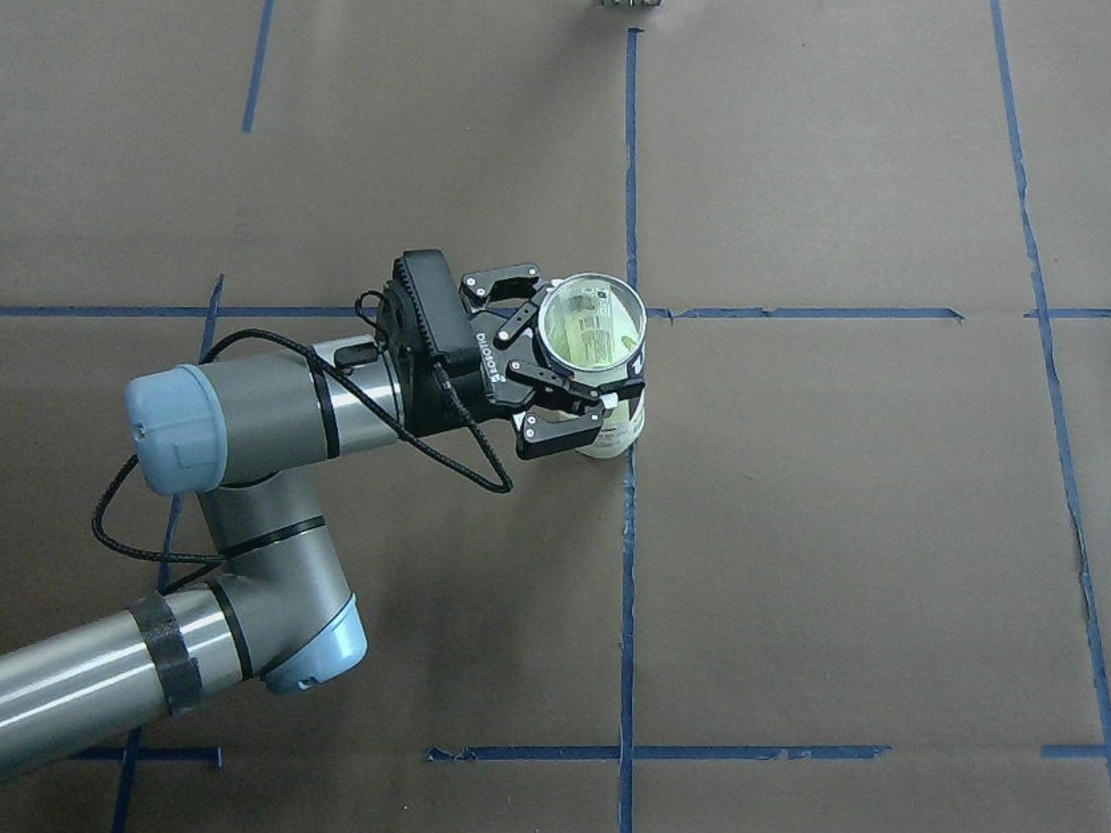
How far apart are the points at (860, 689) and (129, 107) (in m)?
0.93
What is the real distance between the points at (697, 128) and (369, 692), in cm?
63.7
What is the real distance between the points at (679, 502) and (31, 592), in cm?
56.0
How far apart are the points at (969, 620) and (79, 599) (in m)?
0.76
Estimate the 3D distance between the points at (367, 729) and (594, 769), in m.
0.19
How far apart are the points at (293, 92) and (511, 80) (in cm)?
22.9
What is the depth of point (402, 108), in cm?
97.9
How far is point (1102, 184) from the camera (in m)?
0.95
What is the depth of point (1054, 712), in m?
0.77
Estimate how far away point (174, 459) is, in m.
0.54
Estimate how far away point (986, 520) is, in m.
0.83
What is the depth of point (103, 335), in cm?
89.0
